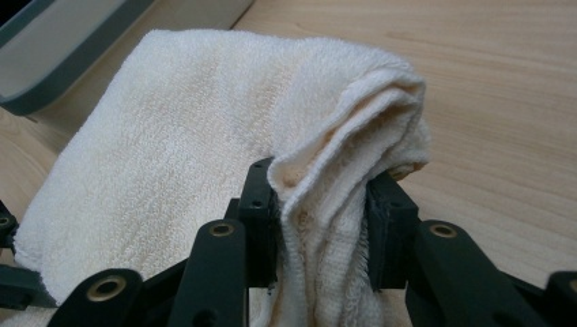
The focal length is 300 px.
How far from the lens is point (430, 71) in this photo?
198 millimetres

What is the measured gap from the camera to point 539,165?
14.7cm

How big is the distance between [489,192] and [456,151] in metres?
0.028

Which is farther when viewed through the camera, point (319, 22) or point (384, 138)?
point (319, 22)

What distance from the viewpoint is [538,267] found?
0.127 meters

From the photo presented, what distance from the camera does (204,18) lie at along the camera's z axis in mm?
281

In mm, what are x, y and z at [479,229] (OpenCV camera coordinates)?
(93, 32, 142)

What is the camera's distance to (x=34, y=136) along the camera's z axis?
34.9cm

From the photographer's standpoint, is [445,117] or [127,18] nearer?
[445,117]

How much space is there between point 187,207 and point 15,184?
33.4 centimetres

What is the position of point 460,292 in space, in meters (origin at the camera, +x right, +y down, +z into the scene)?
(0.029, 0.022, 0.049)

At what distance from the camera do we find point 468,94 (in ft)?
0.591

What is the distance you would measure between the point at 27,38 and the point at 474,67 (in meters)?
0.440

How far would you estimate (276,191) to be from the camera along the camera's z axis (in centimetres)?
8.0

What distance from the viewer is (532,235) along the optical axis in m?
0.133

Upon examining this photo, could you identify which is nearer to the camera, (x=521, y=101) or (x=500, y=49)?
(x=521, y=101)

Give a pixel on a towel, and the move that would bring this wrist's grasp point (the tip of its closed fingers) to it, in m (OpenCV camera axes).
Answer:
(320, 205), offset (0.000, 0.005, -0.033)
